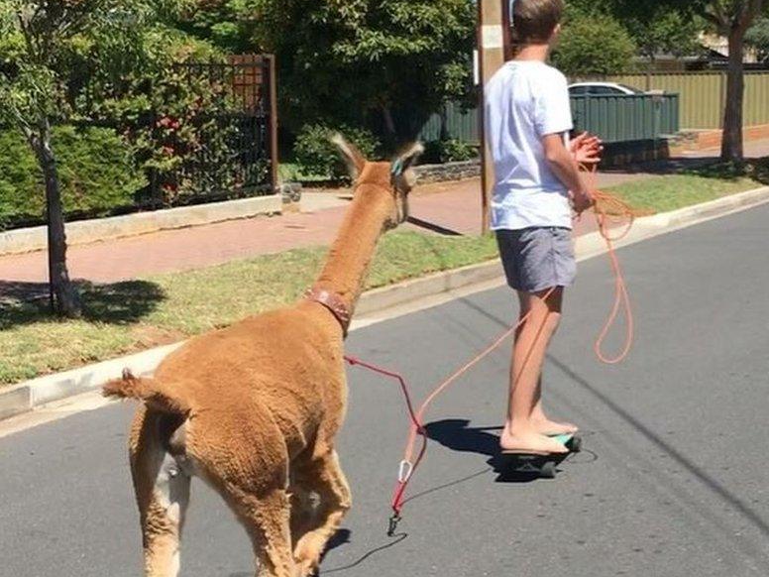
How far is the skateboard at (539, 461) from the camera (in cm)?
585.5
